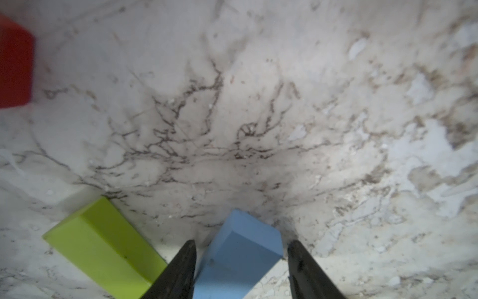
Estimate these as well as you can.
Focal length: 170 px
Q: sideways + vertical offset from gripper axis to the lime block located at 103,246
Roughly is fine.
A: Left 7 cm, then up 1 cm.
Q: What distance is the loose light blue block located at 240,248 from the robot's fingertips? Roughly is fine.
A: Around 2 cm.
